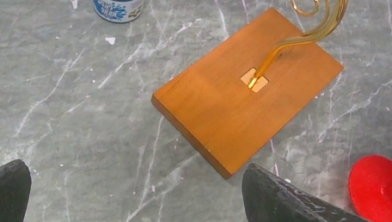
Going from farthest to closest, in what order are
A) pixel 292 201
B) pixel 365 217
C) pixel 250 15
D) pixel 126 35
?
pixel 250 15 → pixel 126 35 → pixel 365 217 → pixel 292 201

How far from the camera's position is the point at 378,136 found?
0.464 meters

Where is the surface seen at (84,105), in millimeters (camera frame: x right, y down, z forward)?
(-122, -6, 396)

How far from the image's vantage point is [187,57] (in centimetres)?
45.7

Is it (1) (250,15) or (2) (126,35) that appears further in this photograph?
(1) (250,15)

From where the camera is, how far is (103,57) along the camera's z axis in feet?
1.410

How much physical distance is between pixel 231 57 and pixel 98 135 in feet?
0.587

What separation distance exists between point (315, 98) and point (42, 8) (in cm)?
35.3

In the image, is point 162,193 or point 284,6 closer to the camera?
point 162,193

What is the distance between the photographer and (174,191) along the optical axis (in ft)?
1.228

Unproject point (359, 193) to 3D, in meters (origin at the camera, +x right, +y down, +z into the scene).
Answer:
(0.170, 0.088, 0.411)

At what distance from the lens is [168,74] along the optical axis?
43.9 centimetres

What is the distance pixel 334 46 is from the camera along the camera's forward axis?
0.518 meters

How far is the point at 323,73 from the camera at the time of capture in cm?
46.4

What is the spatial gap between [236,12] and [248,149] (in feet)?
0.678

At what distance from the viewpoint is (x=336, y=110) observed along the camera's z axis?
1.537 ft

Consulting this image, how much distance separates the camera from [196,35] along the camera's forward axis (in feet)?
1.561

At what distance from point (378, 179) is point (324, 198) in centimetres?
6.4

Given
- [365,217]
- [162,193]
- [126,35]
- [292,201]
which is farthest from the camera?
[126,35]

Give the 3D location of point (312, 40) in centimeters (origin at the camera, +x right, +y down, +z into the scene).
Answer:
(10.2, -6.3, 34.7)

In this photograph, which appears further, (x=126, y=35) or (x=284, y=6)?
(x=284, y=6)
